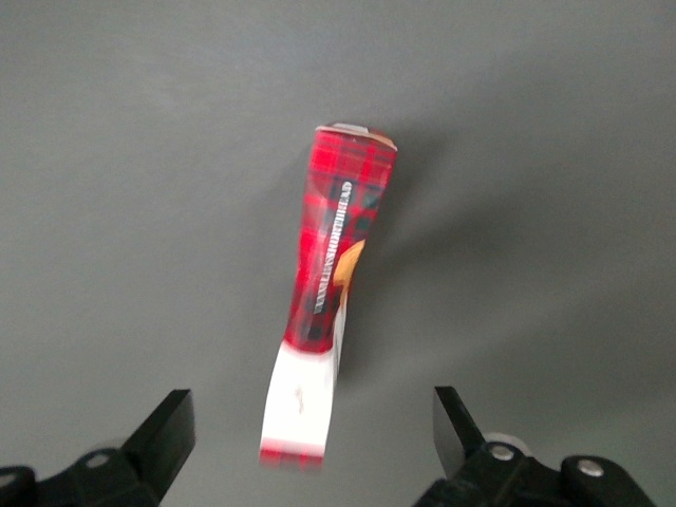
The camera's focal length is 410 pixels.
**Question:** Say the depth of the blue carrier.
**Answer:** I don't see a blue carrier.

**Question:** Which sits in front relative to the camera, the slim red-plaid box or the spot at pixel <67, 251>?
**Answer:** the slim red-plaid box

**Question:** How far is the spot at pixel <177, 297> from where the picture was taken?
**Answer:** 33 centimetres

